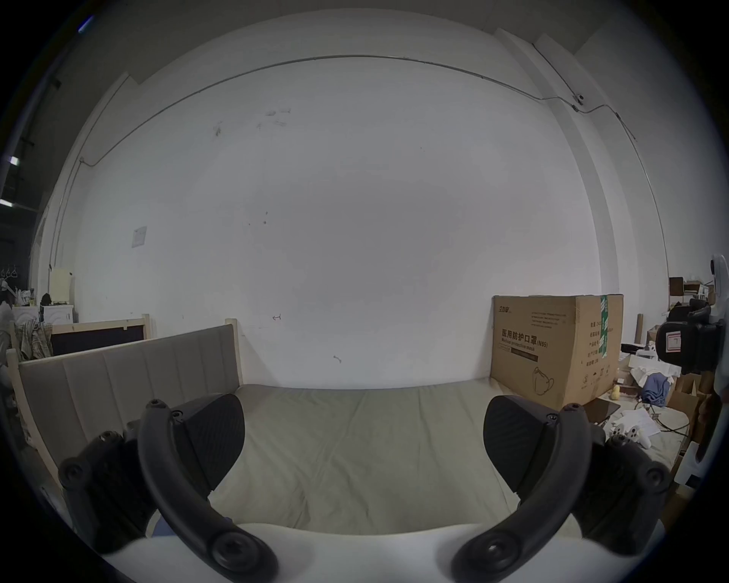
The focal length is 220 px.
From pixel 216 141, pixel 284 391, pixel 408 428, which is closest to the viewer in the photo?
pixel 408 428

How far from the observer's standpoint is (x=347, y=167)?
1.16 m

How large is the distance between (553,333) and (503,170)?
1168mm

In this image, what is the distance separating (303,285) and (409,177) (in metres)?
0.89

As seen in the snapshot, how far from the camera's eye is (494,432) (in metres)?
0.07

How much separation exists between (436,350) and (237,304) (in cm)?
117.3

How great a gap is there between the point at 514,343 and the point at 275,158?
1.79 meters

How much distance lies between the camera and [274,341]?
1.13 metres

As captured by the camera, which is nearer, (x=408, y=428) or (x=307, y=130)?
(x=408, y=428)

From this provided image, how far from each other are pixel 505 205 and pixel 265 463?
1.78 meters

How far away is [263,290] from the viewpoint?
1132 mm

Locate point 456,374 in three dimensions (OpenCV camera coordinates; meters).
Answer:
(0.541, 0.487, 1.145)

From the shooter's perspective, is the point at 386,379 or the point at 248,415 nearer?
the point at 248,415

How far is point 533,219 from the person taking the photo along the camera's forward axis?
1.16 metres

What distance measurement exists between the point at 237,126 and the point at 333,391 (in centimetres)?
199.0

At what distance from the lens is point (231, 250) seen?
3.712 feet

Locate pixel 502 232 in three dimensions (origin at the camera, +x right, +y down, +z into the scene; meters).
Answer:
(0.873, -0.379, 1.160)

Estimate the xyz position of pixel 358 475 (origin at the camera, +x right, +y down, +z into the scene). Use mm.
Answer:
(-16, 507, 458)

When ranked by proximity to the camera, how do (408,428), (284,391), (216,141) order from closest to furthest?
(408,428) → (284,391) → (216,141)

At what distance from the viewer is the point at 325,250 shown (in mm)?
1145

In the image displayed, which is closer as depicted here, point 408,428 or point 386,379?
point 408,428

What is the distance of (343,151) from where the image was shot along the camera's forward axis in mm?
1159

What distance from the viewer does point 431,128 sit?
116.7 centimetres
